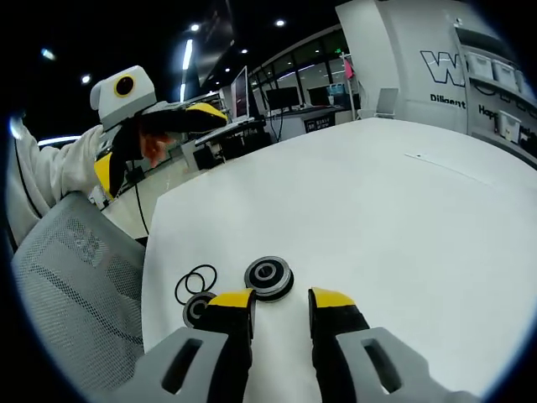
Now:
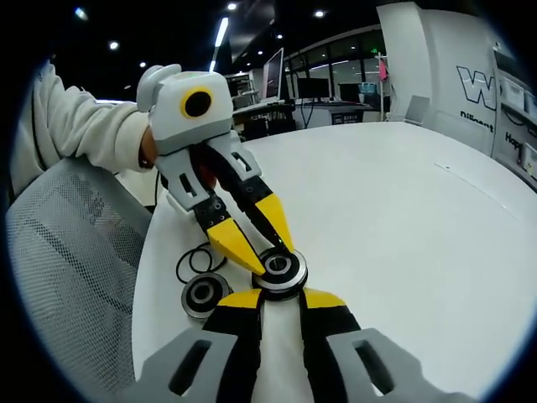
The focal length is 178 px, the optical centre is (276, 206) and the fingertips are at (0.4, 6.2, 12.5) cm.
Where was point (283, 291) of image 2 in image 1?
[270, 294]
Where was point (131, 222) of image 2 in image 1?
[126, 256]
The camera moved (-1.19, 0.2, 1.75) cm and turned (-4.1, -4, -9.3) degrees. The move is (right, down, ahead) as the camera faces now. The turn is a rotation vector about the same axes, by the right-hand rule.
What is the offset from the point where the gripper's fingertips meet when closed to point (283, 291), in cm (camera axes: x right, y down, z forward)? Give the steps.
In image 1: (270, 294)
Lens distortion: too large to triangulate
Depth by eye ≈ 11.4 cm
Right of the camera ≈ 0.5 cm
Down from the camera ≈ 6.0 cm
From the fingertips = (right, down, depth) - fingertips = (0.5, 6.0, 11.4) - (0.4, 6.2, 12.5) = (0.1, -0.2, -1.1) cm
Would the fingertips close on that exact spot? yes
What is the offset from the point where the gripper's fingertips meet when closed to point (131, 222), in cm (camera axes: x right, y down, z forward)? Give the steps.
In image 1: (126, 256)
Lens distortion: too large to triangulate
Depth by eye ≈ 22.0 cm
Right of the camera ≈ -23.9 cm
Down from the camera ≈ 2.6 cm
From the fingertips = (right, down, depth) - fingertips = (-23.9, 2.6, 22.0) - (0.4, 6.2, 12.5) = (-24.3, -3.6, 9.5) cm
Would the fingertips close on that exact spot? no
